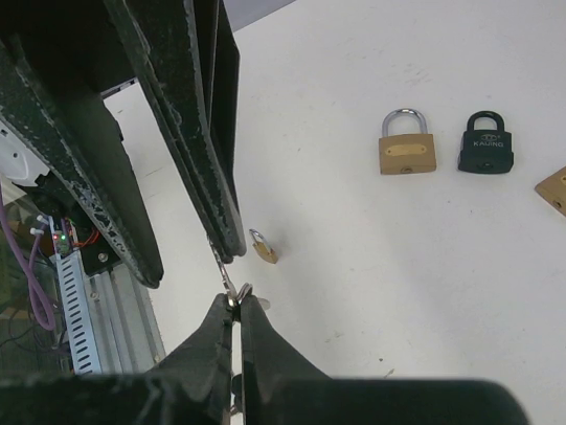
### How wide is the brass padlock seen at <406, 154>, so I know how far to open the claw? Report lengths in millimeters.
Roughly 66 mm.

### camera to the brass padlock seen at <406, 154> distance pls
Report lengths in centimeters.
Roughly 51 cm.

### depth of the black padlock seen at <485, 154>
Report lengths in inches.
Roughly 19 in.

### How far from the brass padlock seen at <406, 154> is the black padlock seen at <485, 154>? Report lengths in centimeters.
Roughly 9 cm.

